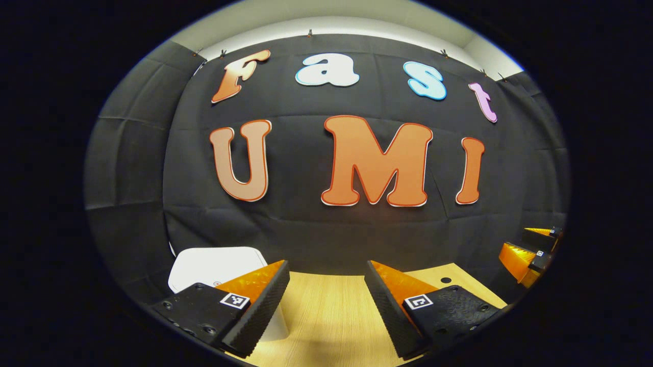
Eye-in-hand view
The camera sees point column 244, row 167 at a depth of 47.5cm.
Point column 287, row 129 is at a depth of 44.6cm.
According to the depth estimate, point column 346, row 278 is 50.6cm from the camera.
